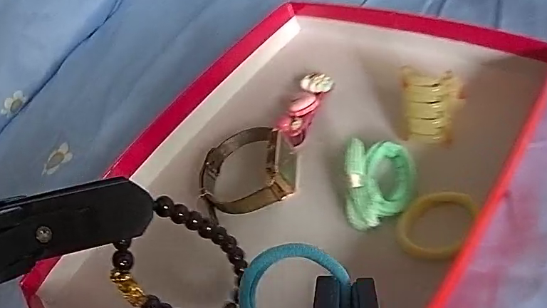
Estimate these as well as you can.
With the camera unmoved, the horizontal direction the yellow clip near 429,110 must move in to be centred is left.
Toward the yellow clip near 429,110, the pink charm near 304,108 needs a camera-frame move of 6.8 centimetres right, 0.7 centimetres down and 4.3 centimetres back.
